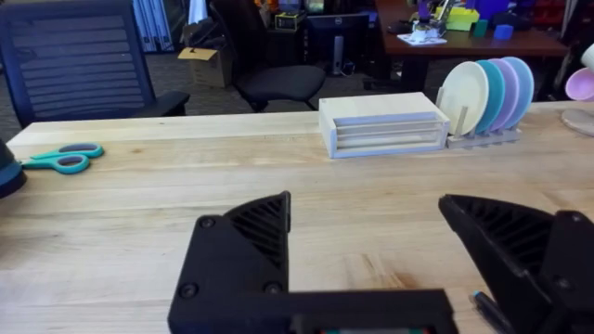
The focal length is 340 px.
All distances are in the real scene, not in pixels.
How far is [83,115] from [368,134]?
97.2 cm

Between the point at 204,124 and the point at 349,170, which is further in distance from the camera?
the point at 204,124

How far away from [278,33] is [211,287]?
7.790ft

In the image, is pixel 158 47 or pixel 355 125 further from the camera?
pixel 158 47

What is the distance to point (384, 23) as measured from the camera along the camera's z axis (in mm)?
1606

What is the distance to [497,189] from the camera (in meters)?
0.45

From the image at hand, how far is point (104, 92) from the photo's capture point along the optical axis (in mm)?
1084

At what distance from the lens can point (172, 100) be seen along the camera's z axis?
1.10m

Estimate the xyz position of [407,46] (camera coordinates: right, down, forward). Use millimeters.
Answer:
(440, -479, 1308)

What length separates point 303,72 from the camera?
186.8 cm

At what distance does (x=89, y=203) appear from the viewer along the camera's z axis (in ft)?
1.48

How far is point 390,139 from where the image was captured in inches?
21.16

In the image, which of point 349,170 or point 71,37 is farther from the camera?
point 71,37

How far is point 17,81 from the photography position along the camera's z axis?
3.284 feet

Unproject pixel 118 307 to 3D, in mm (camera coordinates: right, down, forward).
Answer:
(-168, 131, 323)

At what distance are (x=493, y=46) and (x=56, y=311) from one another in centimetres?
154.4

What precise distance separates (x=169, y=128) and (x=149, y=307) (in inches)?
14.75

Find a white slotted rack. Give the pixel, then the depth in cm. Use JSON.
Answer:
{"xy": [382, 124], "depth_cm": 53.3}
